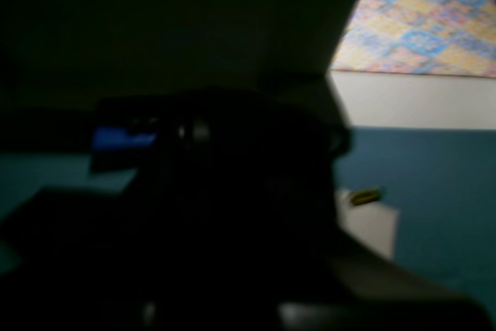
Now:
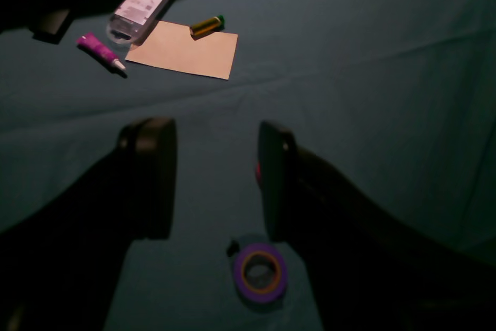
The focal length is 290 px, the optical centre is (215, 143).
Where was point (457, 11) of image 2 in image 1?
out of view
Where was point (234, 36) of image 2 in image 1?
[395, 211]
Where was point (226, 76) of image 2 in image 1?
[390, 255]
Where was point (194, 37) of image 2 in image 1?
[353, 202]
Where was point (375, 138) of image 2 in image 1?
out of view
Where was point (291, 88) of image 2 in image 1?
[466, 288]
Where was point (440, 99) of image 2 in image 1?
out of view
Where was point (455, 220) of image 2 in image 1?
out of view
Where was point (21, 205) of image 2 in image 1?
out of view
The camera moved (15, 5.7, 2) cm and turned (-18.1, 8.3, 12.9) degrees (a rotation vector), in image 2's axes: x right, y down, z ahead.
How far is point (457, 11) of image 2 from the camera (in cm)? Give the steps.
Same point in image 1: out of view, so can't triangulate
Depth: about 41.2 cm
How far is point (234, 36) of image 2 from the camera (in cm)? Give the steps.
Same point in image 1: (395, 211)
Lens distortion: small
Corrected for the turn = (395, 211) rotated by (18.1, -8.3, -12.9) degrees = (341, 83)
Disparity in x = 341 - 234 = 107 px
Pixels from centre = 341 - 215 = 126 px
Depth = (focal length * move right - pixels from centre * move ahead) / disparity = (290 * 15 - 126 * 2) / 107 = (4350 - 252) / 107 = 4098 / 107 = 38.3 cm
